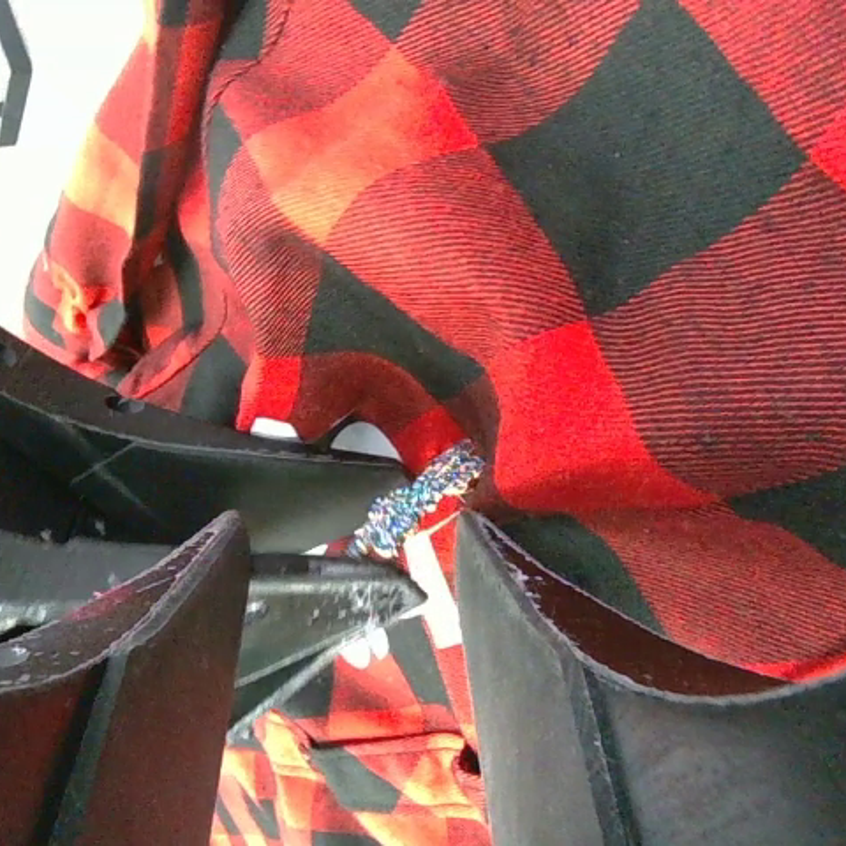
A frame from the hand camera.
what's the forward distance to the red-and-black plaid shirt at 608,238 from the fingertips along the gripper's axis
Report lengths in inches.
Approximately 0.5 inches
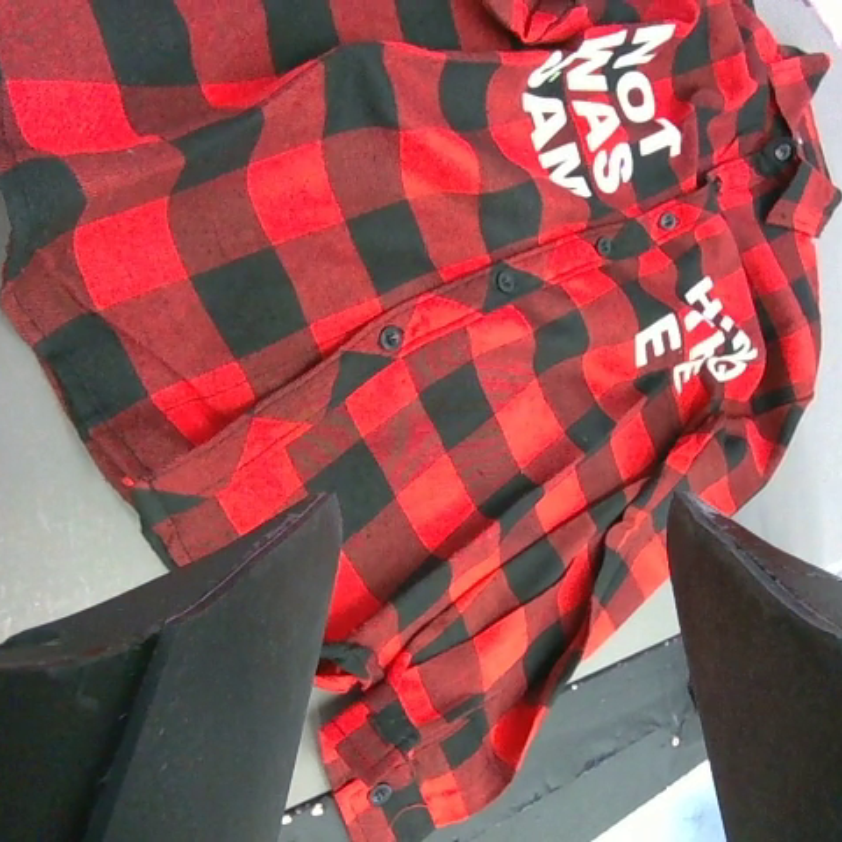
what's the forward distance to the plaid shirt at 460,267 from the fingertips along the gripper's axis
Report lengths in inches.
Approximately 9.0 inches
